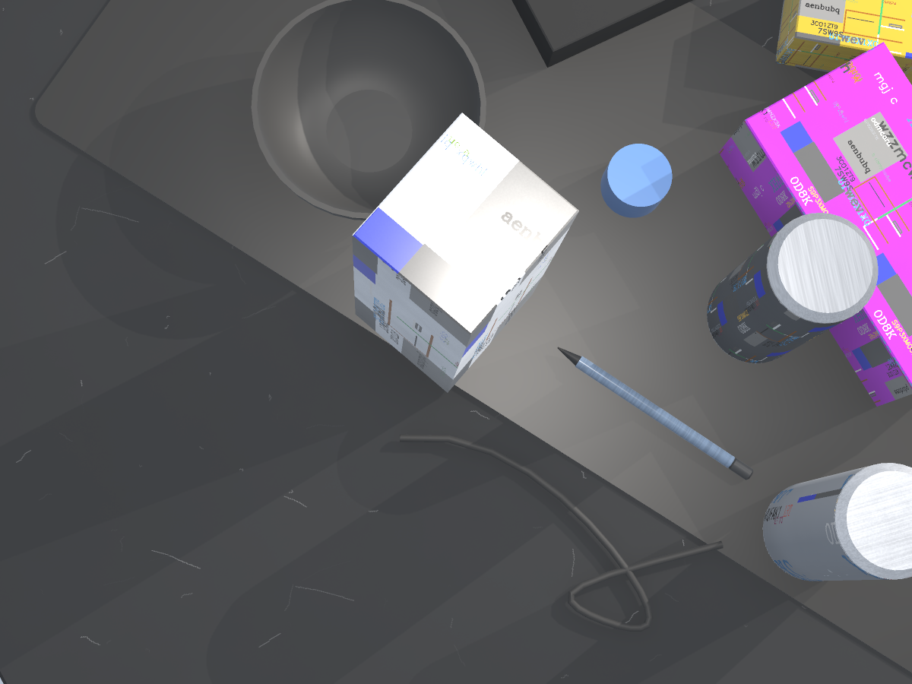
shallower of the can near column 844, row 526 and the spot at column 201, row 347: can near column 844, row 526
depth to the cylinder near column 636, row 180 (centimeters): 81.1
Euclidean distance the can near column 844, row 526 to the cylinder near column 636, row 180 (centimeters): 23.2
estimated depth of the box near column 456, row 251 (centimeters): 63.3
